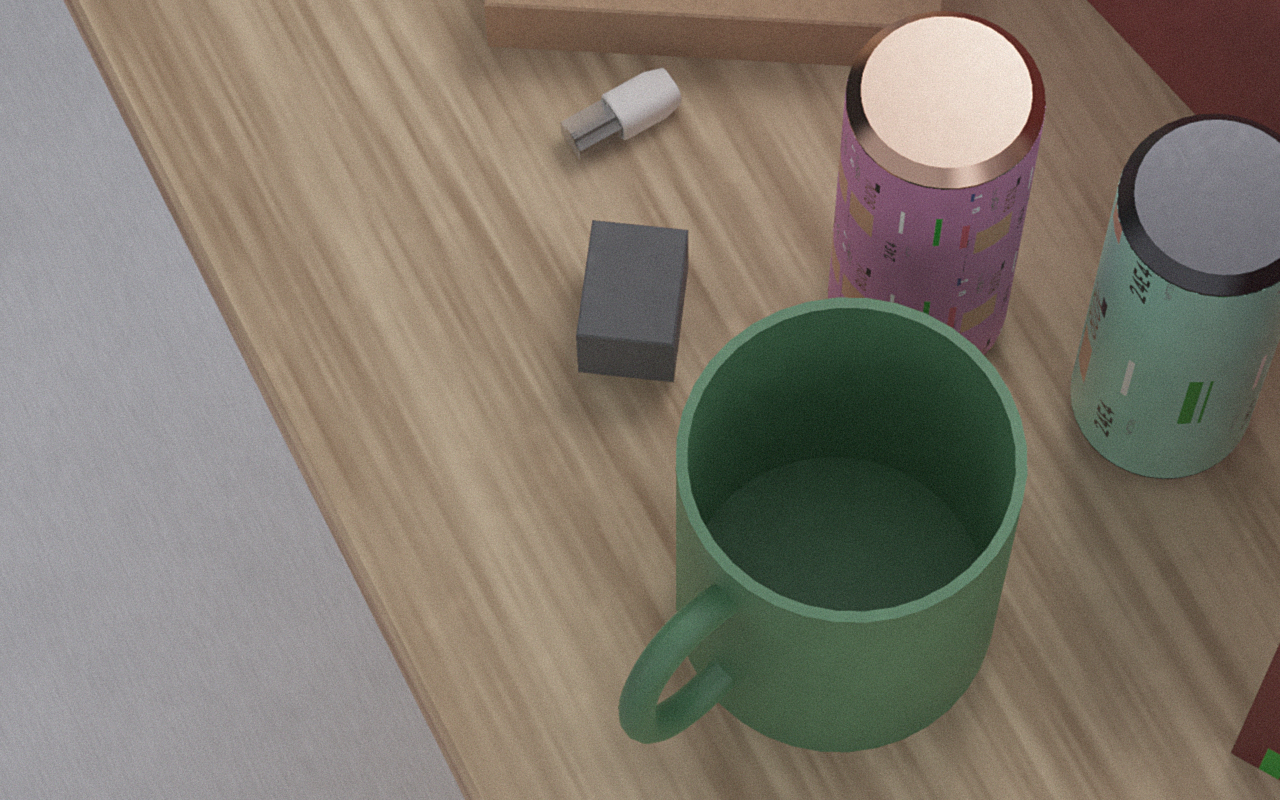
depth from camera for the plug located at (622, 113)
110.4cm
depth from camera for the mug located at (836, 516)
106.1cm
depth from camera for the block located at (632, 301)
106.3cm
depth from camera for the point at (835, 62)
112.1cm
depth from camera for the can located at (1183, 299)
95.5cm
